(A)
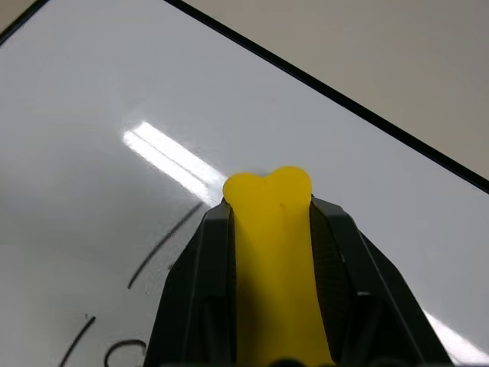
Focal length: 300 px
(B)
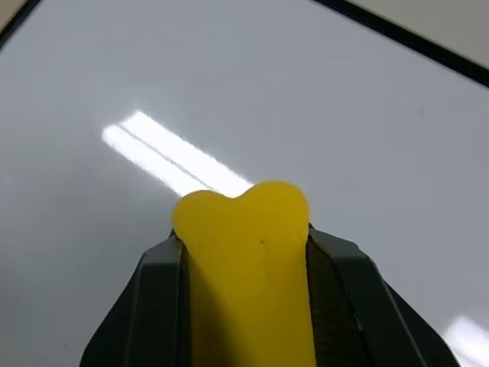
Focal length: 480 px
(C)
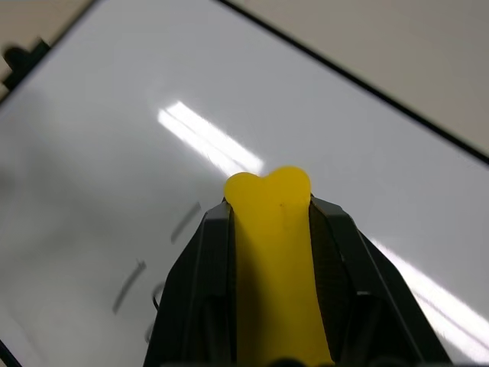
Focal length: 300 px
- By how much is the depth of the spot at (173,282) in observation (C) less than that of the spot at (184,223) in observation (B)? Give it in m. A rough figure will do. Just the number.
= 0.03
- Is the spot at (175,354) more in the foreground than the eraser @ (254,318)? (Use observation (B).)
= yep
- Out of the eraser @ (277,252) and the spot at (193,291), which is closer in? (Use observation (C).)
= spot at (193,291)
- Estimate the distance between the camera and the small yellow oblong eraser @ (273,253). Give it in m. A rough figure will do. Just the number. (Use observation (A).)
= 0.09
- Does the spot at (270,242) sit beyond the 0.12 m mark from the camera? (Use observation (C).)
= nope
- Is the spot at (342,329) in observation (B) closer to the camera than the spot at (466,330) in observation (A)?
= yep
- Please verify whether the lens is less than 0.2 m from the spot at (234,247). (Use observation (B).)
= yep
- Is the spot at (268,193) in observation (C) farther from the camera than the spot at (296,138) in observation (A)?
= nope
